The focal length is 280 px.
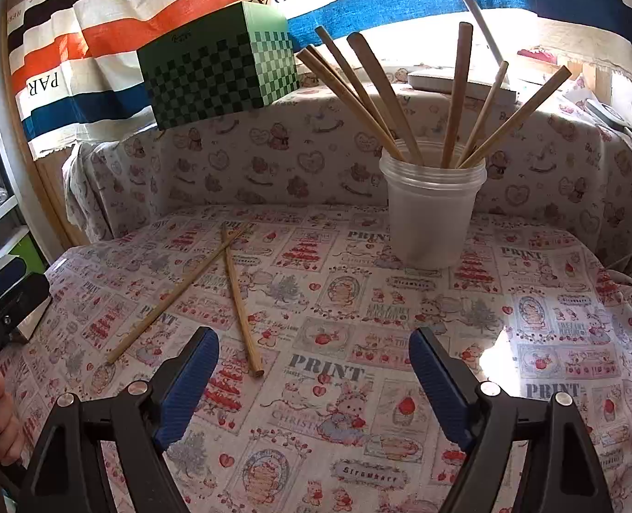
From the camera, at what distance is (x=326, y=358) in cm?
19.7

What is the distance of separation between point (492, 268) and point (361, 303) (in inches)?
5.53

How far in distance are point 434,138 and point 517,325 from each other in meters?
0.212

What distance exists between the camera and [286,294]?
0.255 meters

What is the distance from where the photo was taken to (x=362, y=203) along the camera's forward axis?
0.357 m

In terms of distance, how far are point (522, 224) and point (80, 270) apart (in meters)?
0.658

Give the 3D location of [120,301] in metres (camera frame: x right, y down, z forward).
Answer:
(-0.228, 0.053, 0.270)

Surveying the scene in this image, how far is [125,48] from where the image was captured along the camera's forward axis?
283 millimetres

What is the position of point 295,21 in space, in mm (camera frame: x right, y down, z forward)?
(-30, -361, 323)

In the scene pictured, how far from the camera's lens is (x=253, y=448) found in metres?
0.146

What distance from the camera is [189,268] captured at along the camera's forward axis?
30.4 centimetres

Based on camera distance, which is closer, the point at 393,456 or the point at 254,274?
the point at 393,456

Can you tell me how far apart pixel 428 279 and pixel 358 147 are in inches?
6.68

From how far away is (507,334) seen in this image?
0.183 meters

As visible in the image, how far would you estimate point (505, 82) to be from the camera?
207 mm

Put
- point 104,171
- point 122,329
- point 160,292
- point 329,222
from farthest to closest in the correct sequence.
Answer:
point 104,171, point 329,222, point 160,292, point 122,329

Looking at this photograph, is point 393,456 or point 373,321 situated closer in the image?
point 393,456

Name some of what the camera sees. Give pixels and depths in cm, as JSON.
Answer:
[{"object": "translucent plastic cup", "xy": [430, 210], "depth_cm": 21.5}, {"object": "green checkered box", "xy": [218, 67], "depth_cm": 25.6}]
